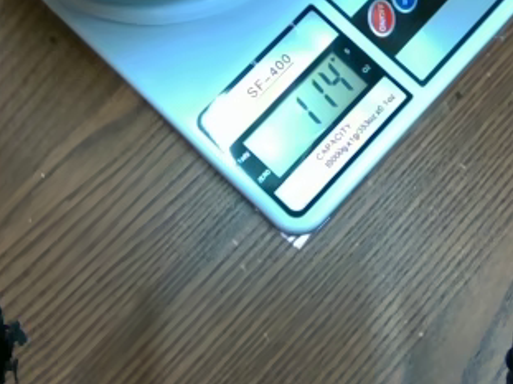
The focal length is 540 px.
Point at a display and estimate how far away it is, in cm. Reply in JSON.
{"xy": [310, 106], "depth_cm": 21.2}
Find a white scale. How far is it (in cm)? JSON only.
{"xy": [292, 65], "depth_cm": 21.4}
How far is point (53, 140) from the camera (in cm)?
23.2
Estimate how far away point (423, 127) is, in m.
0.23
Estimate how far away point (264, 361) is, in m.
0.20
